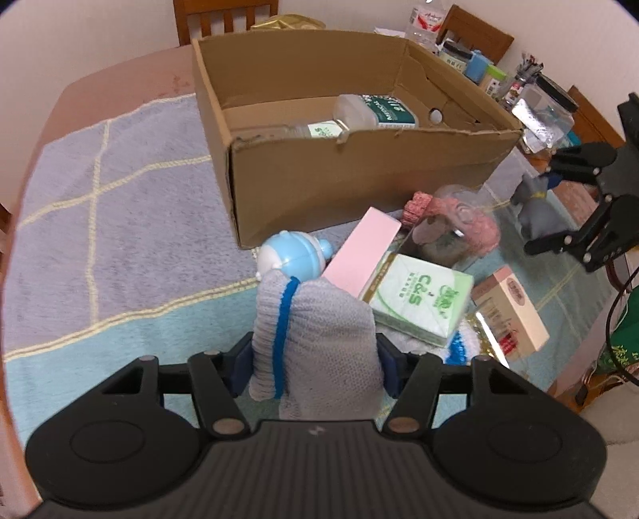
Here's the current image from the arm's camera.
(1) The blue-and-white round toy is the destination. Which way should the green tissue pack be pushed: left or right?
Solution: Left
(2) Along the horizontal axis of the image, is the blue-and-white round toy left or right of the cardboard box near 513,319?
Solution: Left
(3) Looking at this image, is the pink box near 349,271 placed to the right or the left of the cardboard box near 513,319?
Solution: Left
